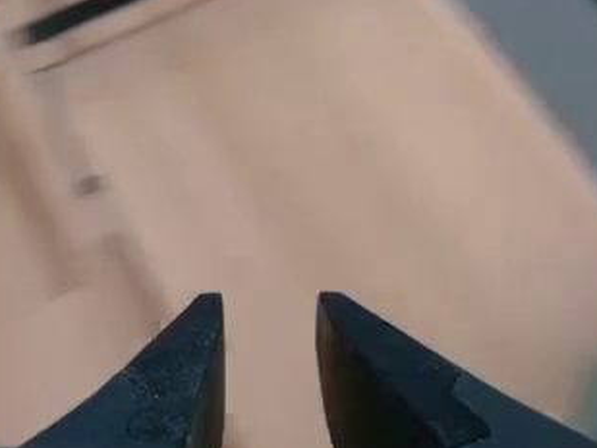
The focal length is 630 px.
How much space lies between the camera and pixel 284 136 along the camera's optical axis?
287 millimetres

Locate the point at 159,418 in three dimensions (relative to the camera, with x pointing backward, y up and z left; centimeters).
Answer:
(-6.3, -2.0, 1.4)

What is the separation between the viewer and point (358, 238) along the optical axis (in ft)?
0.91

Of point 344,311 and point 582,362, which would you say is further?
point 582,362

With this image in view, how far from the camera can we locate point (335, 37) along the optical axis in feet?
1.01

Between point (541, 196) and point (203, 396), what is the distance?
259 mm

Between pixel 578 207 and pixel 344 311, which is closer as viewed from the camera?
pixel 344 311

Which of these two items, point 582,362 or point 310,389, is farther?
point 582,362

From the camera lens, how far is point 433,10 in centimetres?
32.4

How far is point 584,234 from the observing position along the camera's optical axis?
297 millimetres

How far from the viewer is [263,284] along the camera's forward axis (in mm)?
263

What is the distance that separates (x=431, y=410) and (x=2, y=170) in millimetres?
409

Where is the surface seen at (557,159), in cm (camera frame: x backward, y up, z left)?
(-30.6, 3.0, -11.8)

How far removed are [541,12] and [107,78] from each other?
1.35 meters

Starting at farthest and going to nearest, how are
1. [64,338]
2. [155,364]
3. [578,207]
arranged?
1. [64,338]
2. [578,207]
3. [155,364]

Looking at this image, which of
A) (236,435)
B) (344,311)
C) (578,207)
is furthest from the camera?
(578,207)

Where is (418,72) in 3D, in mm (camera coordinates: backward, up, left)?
(-310, 73, -56)

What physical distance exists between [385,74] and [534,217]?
0.09 meters

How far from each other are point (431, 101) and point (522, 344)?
0.382 ft

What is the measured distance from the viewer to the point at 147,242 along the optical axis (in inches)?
10.25

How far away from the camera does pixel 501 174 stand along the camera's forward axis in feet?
0.98

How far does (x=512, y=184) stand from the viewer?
299mm

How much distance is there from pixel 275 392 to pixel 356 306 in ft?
0.52
